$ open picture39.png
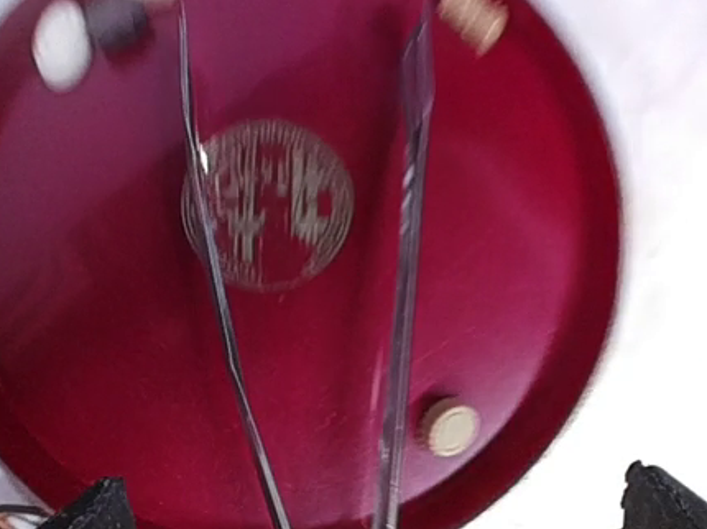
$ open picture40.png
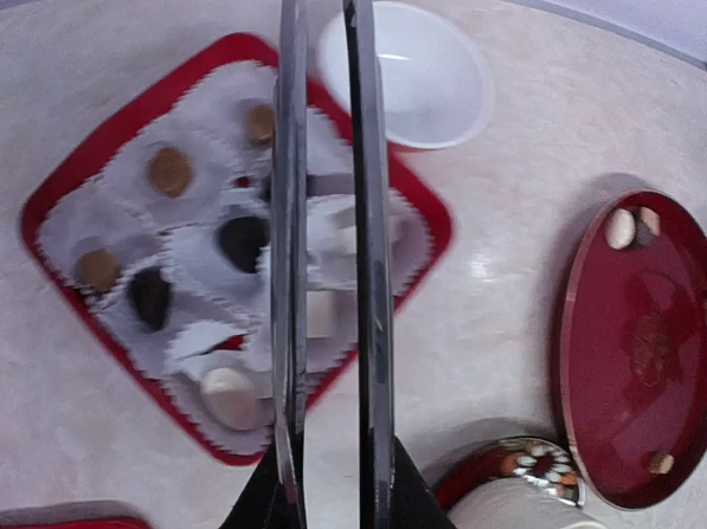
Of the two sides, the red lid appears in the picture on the right.
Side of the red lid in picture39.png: left.
